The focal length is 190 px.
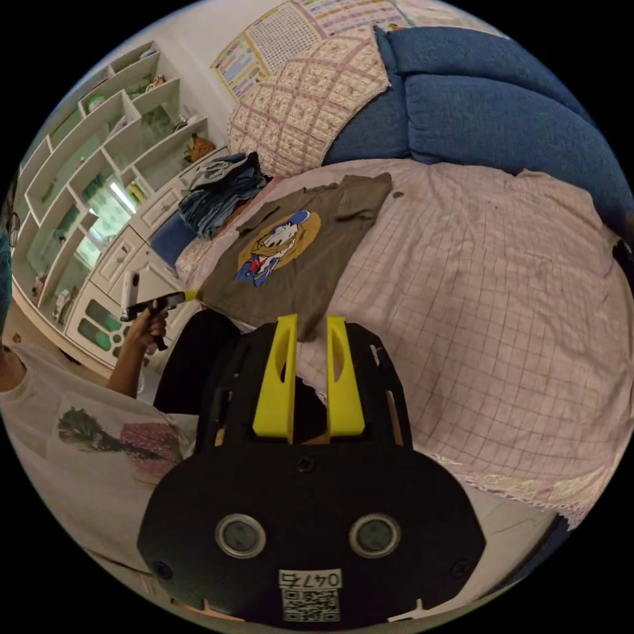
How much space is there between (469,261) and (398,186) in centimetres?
27.5

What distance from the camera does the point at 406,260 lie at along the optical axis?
9.12 inches

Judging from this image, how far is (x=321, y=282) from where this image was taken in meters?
0.268

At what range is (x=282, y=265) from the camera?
33.1 cm

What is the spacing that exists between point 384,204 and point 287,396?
387 mm

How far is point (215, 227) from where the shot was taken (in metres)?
0.729

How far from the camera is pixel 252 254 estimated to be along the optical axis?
1.331 ft

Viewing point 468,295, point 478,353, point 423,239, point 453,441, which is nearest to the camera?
point 453,441

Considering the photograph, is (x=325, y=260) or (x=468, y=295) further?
(x=325, y=260)

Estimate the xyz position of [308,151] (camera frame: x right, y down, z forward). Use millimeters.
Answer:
(-34, -617, 548)

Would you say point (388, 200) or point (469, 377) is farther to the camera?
point (388, 200)

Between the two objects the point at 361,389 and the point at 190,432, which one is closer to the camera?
the point at 361,389

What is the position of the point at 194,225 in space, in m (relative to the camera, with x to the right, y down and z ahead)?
(-0.554, -0.410, 0.689)

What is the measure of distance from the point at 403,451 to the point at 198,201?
0.971 meters

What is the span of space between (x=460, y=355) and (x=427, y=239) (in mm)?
175

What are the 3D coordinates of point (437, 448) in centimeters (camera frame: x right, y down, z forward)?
(10.9, 12.0, 12.4)

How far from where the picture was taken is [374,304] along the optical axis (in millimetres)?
218

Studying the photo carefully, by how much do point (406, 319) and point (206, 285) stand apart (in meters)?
0.488

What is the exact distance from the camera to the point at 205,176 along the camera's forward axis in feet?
1.927

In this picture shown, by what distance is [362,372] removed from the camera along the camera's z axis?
79 millimetres

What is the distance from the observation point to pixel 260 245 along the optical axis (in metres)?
0.416

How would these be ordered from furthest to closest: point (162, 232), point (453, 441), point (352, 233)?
1. point (162, 232)
2. point (352, 233)
3. point (453, 441)

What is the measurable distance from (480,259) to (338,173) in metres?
0.528
